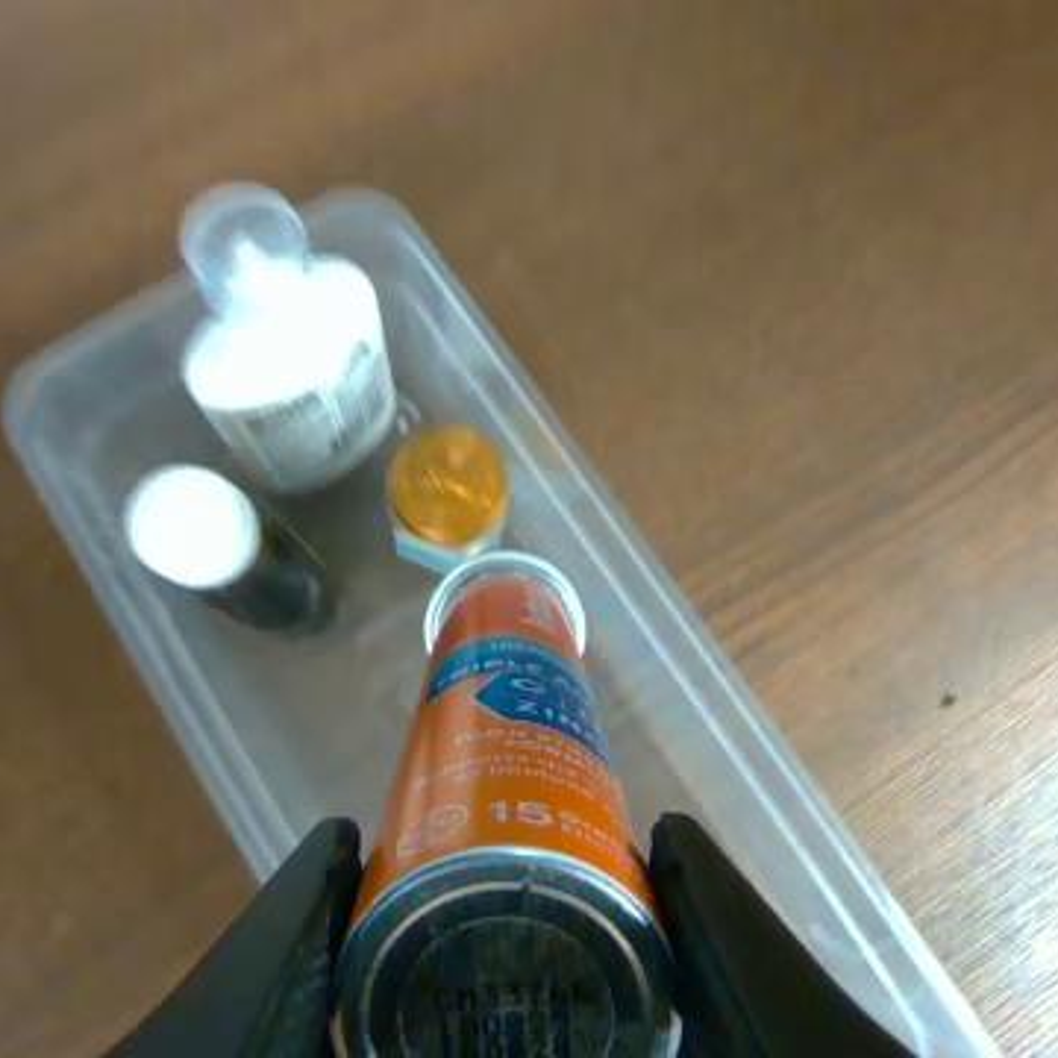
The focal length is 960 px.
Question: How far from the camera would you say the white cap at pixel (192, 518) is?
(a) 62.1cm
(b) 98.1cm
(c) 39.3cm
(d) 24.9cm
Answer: d

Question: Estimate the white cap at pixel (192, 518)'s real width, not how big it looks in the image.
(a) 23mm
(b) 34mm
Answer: b

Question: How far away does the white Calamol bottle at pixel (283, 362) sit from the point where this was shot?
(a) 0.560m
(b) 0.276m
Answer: b

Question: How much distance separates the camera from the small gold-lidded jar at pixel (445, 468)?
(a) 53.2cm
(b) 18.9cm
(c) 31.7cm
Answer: c

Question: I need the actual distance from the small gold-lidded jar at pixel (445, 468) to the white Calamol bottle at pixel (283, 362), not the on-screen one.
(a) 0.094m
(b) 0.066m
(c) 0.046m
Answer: b

